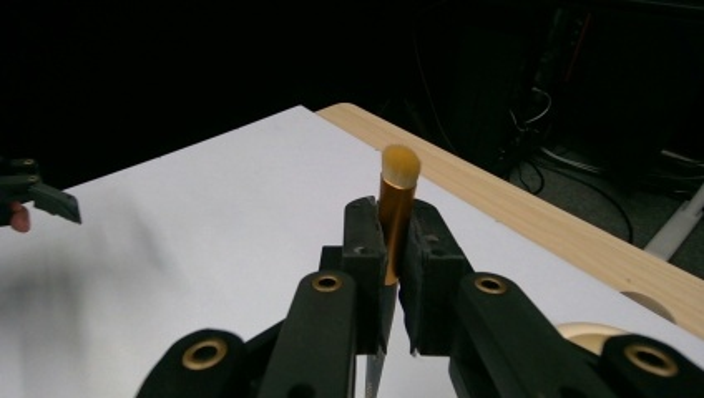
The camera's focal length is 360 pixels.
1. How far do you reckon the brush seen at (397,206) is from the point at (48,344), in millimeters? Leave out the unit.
374
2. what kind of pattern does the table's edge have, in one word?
woodgrain
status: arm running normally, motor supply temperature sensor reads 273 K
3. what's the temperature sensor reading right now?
the temperature sensor reads 273 K.
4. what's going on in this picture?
a black gripper is holding a small brush upright over a white surface on a table, with a dark area behind it.
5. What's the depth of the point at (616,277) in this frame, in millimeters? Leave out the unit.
358
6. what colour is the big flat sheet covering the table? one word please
white
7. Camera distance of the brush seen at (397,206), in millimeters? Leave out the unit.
88
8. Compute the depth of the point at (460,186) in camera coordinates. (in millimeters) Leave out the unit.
482
